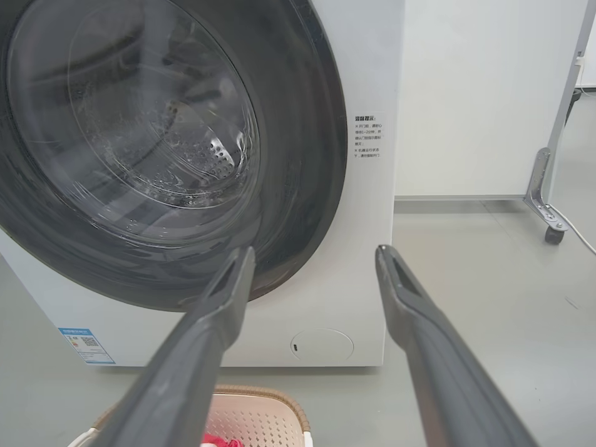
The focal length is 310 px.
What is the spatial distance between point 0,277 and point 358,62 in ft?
4.442

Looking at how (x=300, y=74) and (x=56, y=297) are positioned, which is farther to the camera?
(x=56, y=297)

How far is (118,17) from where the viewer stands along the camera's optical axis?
13.88 inches

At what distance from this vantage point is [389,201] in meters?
0.397

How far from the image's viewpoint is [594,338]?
1.889ft

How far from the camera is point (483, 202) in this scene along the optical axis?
3.897 feet

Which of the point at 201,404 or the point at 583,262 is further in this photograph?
the point at 583,262

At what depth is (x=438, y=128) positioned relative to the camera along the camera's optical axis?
0.948m

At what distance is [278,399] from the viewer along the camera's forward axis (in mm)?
414

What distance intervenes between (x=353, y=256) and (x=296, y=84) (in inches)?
9.41

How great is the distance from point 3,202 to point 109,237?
0.440 feet

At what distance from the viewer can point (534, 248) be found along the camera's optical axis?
880 millimetres

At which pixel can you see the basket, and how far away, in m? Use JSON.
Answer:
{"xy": [256, 417], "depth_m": 0.445}

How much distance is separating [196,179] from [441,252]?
0.778m

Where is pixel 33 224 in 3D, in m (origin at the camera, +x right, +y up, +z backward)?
(-0.362, -0.002, -0.444)

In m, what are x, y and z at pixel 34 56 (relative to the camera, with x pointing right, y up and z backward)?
(-0.296, 0.188, -0.372)

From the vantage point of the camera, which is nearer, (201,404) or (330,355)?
(201,404)

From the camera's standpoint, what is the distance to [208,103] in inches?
15.60
